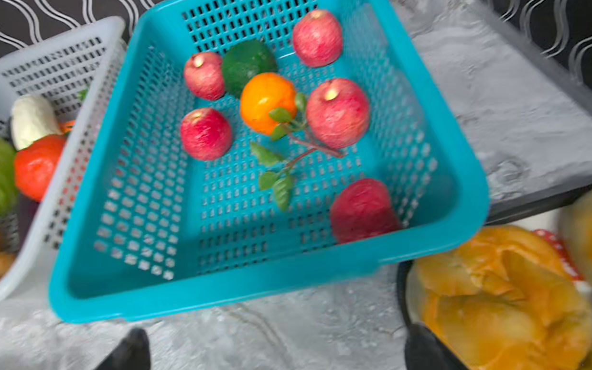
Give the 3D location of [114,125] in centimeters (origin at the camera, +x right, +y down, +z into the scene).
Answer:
(-16.2, -5.0, 27.3)

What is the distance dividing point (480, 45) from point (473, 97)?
0.07 m

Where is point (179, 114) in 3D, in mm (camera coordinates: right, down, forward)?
(-139, -79, 369)

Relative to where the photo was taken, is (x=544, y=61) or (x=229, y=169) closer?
(x=229, y=169)

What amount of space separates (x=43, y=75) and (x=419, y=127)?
510 mm

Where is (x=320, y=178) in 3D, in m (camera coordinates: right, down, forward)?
(0.023, -0.007, 0.313)

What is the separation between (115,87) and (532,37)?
19.05 inches

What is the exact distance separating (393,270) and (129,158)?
0.24 m

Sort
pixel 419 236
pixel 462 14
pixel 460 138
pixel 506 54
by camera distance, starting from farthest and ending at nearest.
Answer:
pixel 462 14 > pixel 506 54 > pixel 460 138 > pixel 419 236

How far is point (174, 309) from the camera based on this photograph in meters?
0.17

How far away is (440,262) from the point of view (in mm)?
208

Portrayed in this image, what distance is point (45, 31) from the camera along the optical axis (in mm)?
409

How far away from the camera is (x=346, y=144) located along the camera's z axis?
30.3 centimetres

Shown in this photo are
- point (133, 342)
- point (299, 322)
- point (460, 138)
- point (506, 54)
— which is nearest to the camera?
point (133, 342)

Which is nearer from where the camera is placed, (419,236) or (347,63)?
(419,236)

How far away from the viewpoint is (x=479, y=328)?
182 mm

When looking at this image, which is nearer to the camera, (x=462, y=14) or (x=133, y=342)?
(x=133, y=342)

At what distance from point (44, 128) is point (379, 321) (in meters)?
0.43

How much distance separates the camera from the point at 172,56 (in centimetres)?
38.9

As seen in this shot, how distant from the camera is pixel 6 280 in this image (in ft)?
0.68

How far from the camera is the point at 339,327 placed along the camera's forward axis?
0.25m

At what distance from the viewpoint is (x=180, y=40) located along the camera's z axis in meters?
0.40

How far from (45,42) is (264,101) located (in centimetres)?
33.9
